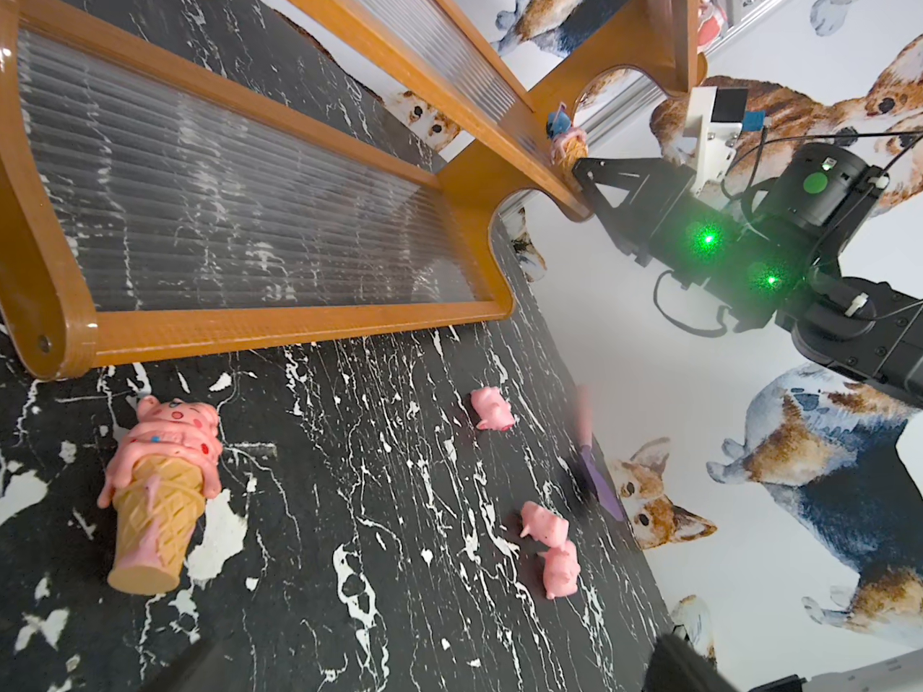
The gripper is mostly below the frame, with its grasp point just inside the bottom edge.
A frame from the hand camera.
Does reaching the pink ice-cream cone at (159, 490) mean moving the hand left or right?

left

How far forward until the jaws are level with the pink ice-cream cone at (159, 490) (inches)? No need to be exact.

3 in

